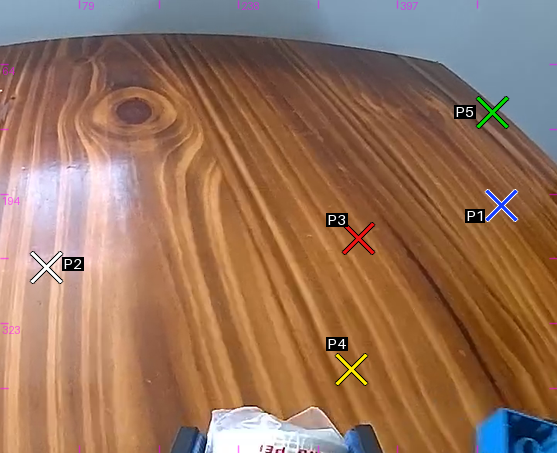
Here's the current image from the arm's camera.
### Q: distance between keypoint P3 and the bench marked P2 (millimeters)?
177 mm

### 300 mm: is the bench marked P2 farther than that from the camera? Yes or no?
No

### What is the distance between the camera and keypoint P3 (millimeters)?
284 mm

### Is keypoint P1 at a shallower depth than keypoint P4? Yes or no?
No

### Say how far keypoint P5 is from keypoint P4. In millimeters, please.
453 mm

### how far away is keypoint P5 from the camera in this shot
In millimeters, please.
538 mm

